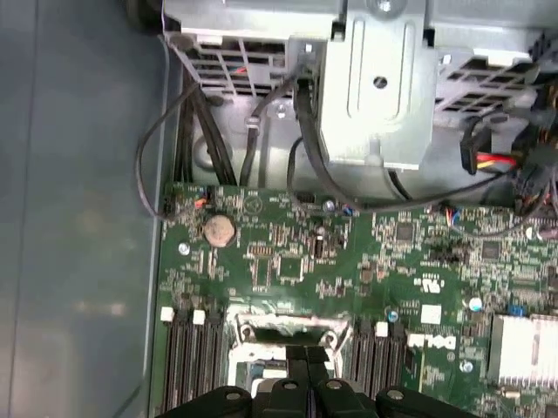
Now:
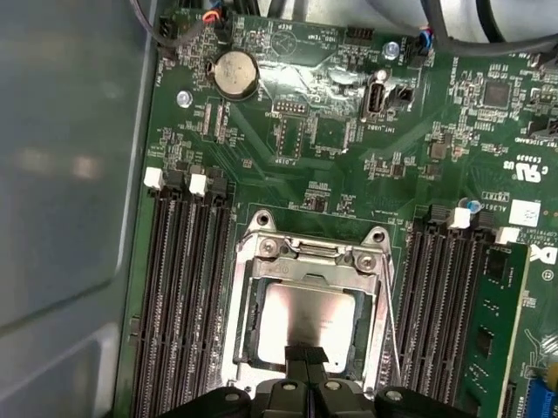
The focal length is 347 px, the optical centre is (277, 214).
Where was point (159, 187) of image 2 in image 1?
[170, 319]
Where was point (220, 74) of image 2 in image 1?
[208, 232]
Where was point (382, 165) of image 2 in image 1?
[328, 288]
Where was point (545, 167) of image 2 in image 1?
[442, 281]
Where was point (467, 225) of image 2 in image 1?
[387, 334]
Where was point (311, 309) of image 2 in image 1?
hidden
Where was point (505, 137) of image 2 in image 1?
[413, 262]
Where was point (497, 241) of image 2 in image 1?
[408, 343]
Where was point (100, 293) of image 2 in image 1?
[134, 399]
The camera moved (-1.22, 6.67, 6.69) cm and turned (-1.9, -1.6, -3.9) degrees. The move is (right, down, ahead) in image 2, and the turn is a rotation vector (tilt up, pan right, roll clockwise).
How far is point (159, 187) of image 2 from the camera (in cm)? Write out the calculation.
Same point in image 1: (170, 319)
Lens distortion: small
With the camera's turn undone = (170, 319) rotated by (1.9, 1.6, 3.9) degrees = (175, 299)
Disparity in y = 299 - 187 = 112 px
Pixels from centre = 299 - 214 = 85 px
Depth = (focal length * move down - pixels from centre * move ahead) / disparity = (347 * 6.67 - 85 * 6.69) / 112 = (2314.49 - 568.65) / 112 = 1745.84 / 112 = 15.6 cm
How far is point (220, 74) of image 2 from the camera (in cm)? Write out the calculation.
Same point in image 1: (208, 232)
Lens distortion: small
With the camera's turn undone = (208, 232) rotated by (1.9, 1.6, 3.9) degrees = (217, 216)
Disparity in y = 216 - 74 = 142 px
Pixels from centre = 216 - 214 = 2 px
Depth = (focal length * move down - pixels from centre * move ahead) / disparity = (347 * 6.67 - 2 * 6.69) / 142 = (2314.49 - 13.38) / 142 = 2301.11 / 142 = 16.2 cm
